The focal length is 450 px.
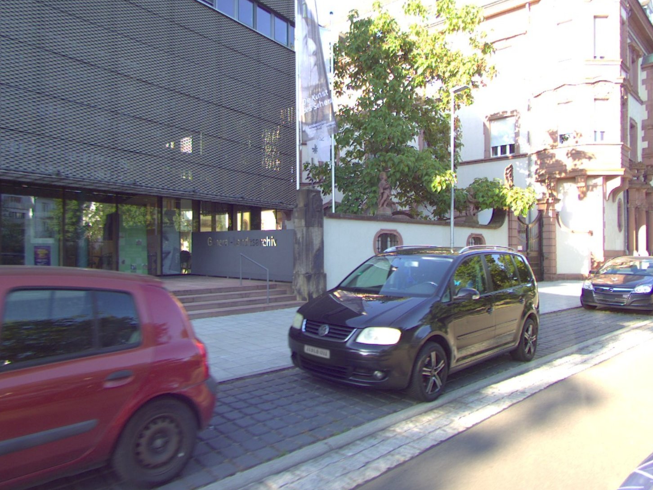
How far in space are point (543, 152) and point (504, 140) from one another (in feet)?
8.26

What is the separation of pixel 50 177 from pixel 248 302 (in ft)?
18.9

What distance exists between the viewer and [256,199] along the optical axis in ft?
51.3

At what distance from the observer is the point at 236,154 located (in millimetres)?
16488

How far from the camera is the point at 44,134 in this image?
11115mm

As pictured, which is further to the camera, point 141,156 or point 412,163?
point 412,163

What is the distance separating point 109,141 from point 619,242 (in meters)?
25.9

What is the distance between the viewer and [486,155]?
27094 mm

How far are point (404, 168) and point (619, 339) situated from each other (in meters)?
8.48

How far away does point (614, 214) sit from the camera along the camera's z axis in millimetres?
25087

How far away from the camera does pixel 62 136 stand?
39.8 ft

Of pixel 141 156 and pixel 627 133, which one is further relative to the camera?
pixel 627 133

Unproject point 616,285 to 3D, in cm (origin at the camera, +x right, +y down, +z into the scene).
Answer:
(751, 102, 1231)

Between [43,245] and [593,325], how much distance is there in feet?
45.6

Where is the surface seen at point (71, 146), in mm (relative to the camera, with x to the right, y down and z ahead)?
(-6943, -2589, 11643)

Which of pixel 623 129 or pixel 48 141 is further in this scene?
pixel 623 129

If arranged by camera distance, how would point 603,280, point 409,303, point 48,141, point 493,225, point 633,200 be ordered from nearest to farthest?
1. point 409,303
2. point 48,141
3. point 603,280
4. point 493,225
5. point 633,200

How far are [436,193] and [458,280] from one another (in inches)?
490

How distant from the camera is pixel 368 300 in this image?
496 centimetres

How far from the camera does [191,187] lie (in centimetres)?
1345

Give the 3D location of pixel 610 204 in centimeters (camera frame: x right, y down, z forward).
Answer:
(1468, -203, 2458)

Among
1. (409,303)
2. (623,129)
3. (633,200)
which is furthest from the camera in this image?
(633,200)

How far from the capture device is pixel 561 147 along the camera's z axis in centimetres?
2445
